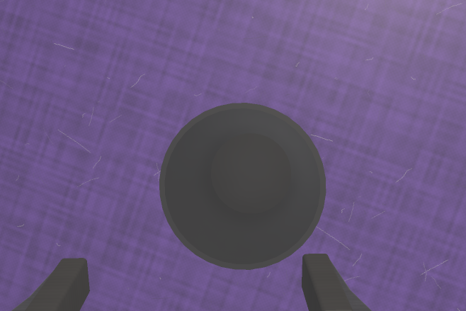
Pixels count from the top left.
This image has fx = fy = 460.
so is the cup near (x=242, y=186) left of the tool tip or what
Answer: no
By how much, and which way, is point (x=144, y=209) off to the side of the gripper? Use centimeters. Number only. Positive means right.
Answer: -5.0
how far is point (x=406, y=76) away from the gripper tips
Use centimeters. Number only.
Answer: 23.2
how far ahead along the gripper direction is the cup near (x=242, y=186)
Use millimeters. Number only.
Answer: 178
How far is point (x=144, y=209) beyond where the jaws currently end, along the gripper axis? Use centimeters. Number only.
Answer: 18.7
